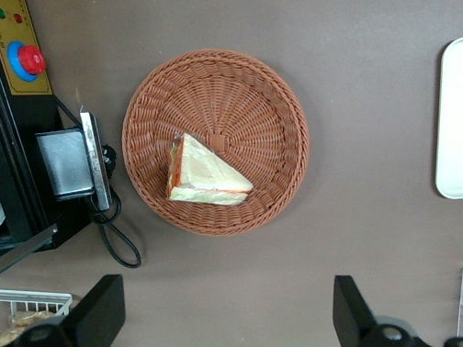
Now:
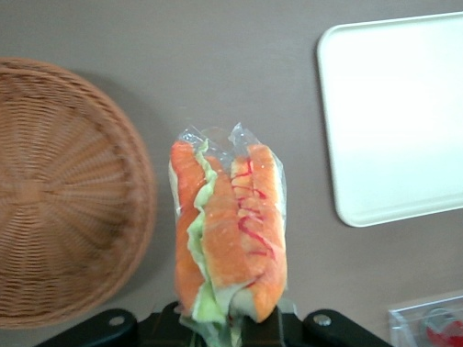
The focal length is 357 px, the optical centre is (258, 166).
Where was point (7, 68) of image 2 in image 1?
[221, 57]
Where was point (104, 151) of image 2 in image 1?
[269, 120]
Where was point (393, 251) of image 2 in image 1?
out of view
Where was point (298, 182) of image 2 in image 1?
[407, 158]
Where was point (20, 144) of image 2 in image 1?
[214, 109]
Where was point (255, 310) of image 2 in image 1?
moved
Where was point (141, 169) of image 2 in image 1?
[301, 137]
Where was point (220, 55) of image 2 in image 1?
[362, 54]
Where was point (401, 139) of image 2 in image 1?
out of view
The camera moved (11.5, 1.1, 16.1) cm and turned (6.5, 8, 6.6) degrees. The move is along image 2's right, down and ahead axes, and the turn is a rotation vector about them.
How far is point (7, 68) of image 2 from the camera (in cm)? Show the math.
Match in image 1: (221, 57)
Lens distortion: small
Corrected for the turn = (221, 57) rotated by (-6.5, -8, -6.6) degrees = (161, 105)
Disparity in x = 161 − 7 = 154 px
Pixels from centre = 161 − 258 = -97 px
Depth = (focal length × move right − pixels from centre × move ahead) ÷ disparity = (357 × 11.5 − (-97) × 16.1) ÷ 154 = (4105.5 − (-1561.7)) ÷ 154 = 5667.2 ÷ 154 = 36.8 cm
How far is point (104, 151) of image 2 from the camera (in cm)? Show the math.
Match in image 1: (269, 120)
Lens distortion: small
Corrected for the turn = (269, 120) rotated by (-6.5, -8, -6.6) degrees = (216, 162)
Disparity in x = 216 − 104 = 112 px
Pixels from centre = 216 − 258 = -42 px
Depth = (focal length × move right − pixels from centre × move ahead) ÷ disparity = (357 × 11.5 − (-42) × 16.1) ÷ 112 = (4105.5 − (-676.2)) ÷ 112 = 4781.7 ÷ 112 = 42.7 cm
